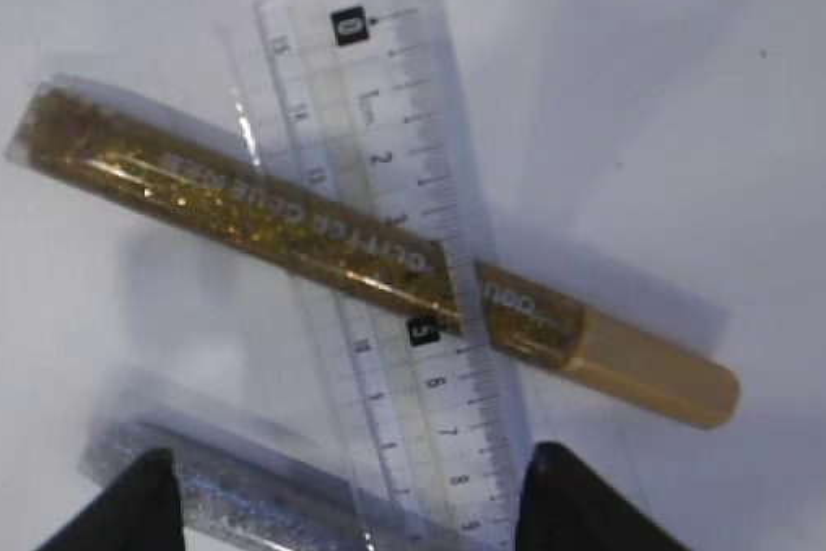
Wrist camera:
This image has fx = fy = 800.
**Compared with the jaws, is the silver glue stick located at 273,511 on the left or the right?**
left

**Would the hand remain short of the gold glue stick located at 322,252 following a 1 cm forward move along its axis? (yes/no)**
yes

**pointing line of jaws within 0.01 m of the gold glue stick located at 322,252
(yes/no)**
no

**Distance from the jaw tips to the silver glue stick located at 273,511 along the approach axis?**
approx. 1.0 in

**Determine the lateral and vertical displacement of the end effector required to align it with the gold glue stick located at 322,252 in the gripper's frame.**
left: 0.1 in / up: 1.0 in

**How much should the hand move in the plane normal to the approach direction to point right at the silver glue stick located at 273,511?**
left: 0.6 in / down: 1.1 in

